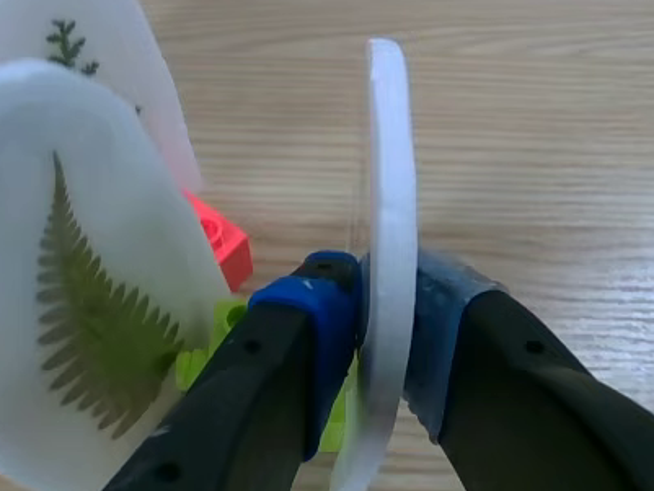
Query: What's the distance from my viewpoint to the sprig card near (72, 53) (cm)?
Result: Its depth is about 12.4 cm.
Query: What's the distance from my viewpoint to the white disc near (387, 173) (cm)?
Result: Its depth is about 11.3 cm.
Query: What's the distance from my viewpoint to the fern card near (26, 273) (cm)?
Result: Its depth is about 9.5 cm.
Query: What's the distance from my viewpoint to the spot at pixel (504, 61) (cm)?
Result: Its depth is about 23.2 cm.
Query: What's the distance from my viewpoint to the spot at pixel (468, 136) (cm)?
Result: Its depth is about 21.4 cm.
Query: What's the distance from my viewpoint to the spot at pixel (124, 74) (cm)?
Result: Its depth is about 13.9 cm.
